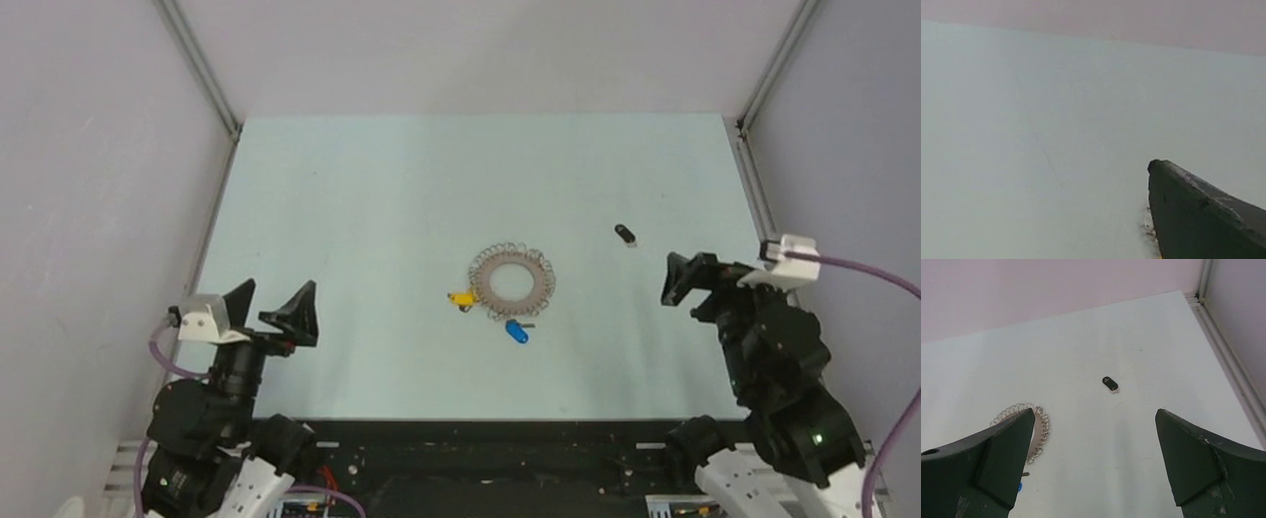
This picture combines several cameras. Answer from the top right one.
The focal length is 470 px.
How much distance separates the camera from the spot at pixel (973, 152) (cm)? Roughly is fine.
56

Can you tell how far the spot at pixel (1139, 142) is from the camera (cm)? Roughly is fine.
68

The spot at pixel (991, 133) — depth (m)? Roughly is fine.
0.59

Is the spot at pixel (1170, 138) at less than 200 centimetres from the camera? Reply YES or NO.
YES.

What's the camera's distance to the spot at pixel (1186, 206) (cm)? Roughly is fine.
13

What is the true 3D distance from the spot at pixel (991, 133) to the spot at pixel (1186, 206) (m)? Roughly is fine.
0.49

